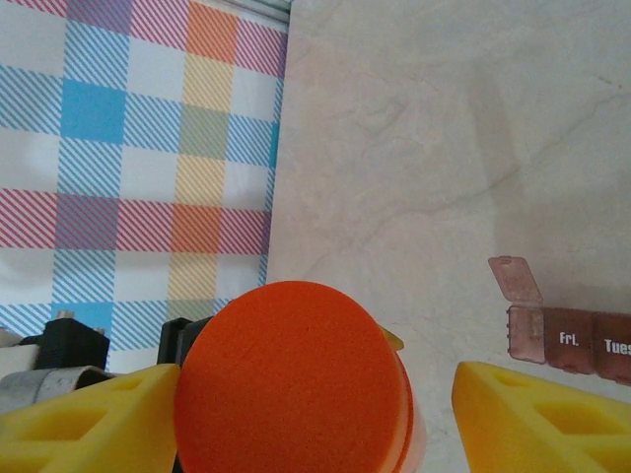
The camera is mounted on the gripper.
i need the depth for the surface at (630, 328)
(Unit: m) about 0.219 meters
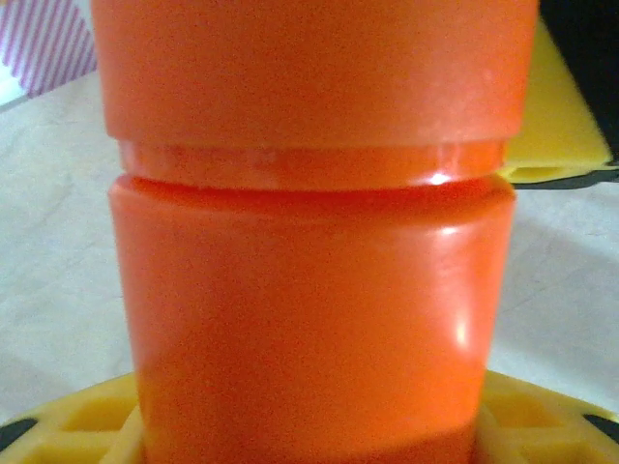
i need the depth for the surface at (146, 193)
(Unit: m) about 0.051 meters
